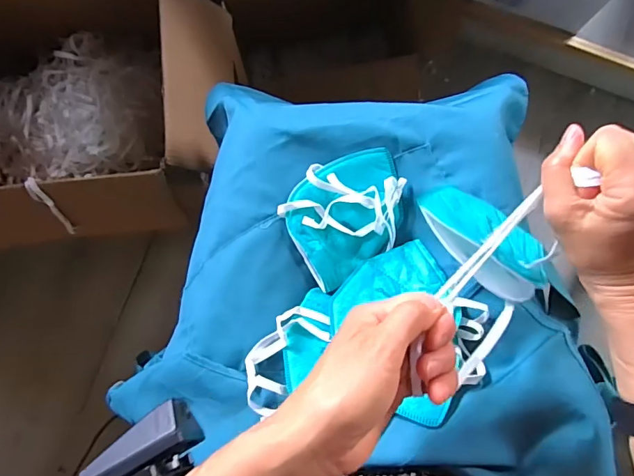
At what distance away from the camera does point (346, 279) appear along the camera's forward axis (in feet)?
1.419

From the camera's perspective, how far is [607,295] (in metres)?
0.315

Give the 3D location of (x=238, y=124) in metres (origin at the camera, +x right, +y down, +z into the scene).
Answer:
(-0.080, -0.116, 0.464)

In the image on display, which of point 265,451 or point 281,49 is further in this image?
point 281,49

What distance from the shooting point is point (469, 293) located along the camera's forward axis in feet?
1.326

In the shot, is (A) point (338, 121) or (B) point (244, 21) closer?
(A) point (338, 121)

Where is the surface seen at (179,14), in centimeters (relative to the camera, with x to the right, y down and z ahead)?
(-18.8, -30.6, 62.3)

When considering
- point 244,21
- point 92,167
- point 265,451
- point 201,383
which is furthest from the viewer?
point 244,21

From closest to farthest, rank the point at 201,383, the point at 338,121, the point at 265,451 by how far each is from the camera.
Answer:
the point at 265,451 → the point at 201,383 → the point at 338,121

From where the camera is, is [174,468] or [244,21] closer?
[174,468]

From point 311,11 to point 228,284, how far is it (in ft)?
2.026

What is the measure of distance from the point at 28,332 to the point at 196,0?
0.727 metres

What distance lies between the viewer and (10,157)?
71.8cm

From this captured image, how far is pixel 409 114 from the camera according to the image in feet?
1.463

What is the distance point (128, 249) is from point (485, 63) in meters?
0.791

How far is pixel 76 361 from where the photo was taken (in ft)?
3.115

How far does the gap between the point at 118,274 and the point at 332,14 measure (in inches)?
25.65

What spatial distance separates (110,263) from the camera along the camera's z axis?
91.0cm

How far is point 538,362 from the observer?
15.22 inches

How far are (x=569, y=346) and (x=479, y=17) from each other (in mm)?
646

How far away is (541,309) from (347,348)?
251 mm

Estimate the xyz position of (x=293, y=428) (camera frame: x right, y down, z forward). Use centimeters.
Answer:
(-1.3, 10.3, 24.7)

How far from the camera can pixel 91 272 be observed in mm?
909
